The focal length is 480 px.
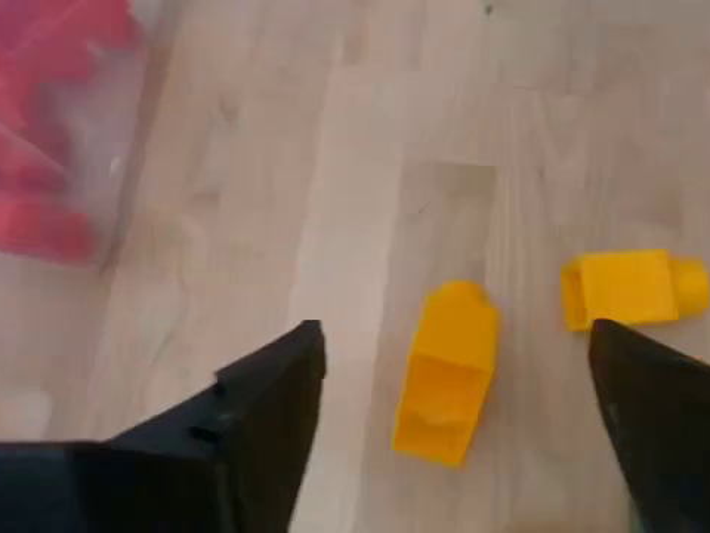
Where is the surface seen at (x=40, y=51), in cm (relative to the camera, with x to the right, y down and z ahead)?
(-12.7, -8.7, 20.6)

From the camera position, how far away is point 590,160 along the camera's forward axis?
23.4 centimetres

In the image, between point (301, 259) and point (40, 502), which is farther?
point (301, 259)

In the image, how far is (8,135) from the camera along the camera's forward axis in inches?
7.75

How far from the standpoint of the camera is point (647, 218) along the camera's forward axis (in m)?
0.22

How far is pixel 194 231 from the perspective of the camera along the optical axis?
258 millimetres

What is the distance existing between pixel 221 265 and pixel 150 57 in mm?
132

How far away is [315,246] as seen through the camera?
247mm

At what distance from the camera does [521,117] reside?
0.24m

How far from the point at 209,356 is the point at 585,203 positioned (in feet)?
0.66

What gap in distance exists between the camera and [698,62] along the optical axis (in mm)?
236

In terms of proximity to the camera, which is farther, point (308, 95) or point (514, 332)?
point (308, 95)

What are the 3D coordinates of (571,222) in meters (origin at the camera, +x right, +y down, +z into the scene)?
(0.108, -0.022, 0.229)

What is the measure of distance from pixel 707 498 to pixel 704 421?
11 mm

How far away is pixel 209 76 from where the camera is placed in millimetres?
277

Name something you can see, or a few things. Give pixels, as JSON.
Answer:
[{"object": "yellow block", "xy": [448, 376]}]

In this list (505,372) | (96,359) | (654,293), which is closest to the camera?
(654,293)

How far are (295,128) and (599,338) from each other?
209 millimetres
